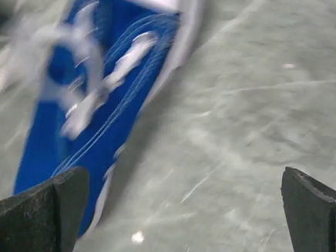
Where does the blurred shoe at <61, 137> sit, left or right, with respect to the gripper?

left

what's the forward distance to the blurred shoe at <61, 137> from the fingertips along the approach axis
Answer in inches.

2.6

